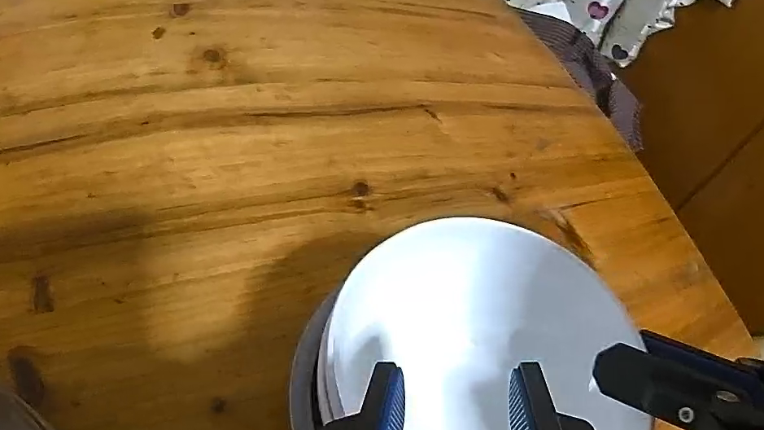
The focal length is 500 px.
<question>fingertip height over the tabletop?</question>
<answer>0.085 m.</answer>
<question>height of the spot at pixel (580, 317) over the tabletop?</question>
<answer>0.068 m.</answer>
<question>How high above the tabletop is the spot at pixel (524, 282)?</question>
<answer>0.067 m.</answer>
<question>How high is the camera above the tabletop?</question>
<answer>0.201 m.</answer>
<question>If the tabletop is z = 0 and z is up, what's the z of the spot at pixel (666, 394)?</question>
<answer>0.097 m.</answer>
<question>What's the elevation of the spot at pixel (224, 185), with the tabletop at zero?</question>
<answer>0.000 m.</answer>
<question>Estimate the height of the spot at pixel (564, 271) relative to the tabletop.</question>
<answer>0.074 m.</answer>
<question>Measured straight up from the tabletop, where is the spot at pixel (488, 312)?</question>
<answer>0.062 m.</answer>
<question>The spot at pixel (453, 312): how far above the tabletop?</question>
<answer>0.063 m.</answer>
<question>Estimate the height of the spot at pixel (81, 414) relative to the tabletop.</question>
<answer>0.000 m.</answer>
